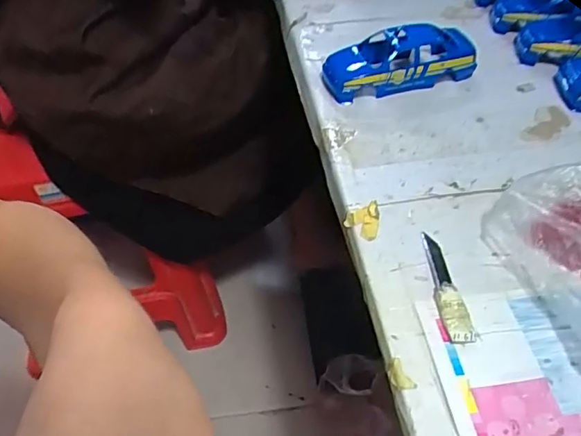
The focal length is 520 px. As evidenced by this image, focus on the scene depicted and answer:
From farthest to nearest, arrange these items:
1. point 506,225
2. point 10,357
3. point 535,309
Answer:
1. point 10,357
2. point 506,225
3. point 535,309

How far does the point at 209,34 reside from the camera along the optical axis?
0.758 m

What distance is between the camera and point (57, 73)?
62.7 cm

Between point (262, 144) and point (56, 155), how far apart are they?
1.087 ft

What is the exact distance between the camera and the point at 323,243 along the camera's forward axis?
1.096 meters

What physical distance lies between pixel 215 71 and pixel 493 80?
38.9cm

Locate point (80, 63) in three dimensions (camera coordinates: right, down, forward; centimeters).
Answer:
(-24.9, -18.3, 62.0)

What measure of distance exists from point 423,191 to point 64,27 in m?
0.468

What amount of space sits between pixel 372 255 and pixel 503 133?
0.178 metres

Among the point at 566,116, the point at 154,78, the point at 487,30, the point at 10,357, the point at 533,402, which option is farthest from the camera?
the point at 10,357

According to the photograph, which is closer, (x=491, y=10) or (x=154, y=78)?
(x=491, y=10)

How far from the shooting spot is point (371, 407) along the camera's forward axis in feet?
3.138

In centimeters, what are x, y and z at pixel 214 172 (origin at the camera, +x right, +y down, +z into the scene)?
(-12.3, -7.4, 85.1)

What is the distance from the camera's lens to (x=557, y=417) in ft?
0.862

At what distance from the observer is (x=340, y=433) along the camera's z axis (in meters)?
0.966

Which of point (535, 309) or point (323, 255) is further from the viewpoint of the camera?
point (323, 255)

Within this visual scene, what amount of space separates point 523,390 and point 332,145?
0.736 feet

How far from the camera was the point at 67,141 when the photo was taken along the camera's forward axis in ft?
2.346

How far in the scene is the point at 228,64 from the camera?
0.738 m

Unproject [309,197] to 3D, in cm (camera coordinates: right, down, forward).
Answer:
(3.7, -3.9, 100.2)

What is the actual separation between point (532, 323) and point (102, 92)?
0.555 metres

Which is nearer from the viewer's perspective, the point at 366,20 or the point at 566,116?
the point at 566,116

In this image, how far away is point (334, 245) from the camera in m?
1.092
